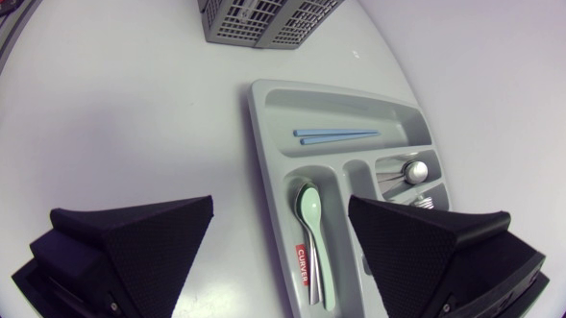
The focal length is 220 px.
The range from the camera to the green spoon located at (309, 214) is 20.6 cm.
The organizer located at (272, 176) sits 17.6 cm from the camera.
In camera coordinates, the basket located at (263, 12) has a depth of 19.8 cm.
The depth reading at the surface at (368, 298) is 17.7 cm.
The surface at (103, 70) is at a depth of 14.8 cm.
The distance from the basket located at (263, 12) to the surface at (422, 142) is 36.2 cm.
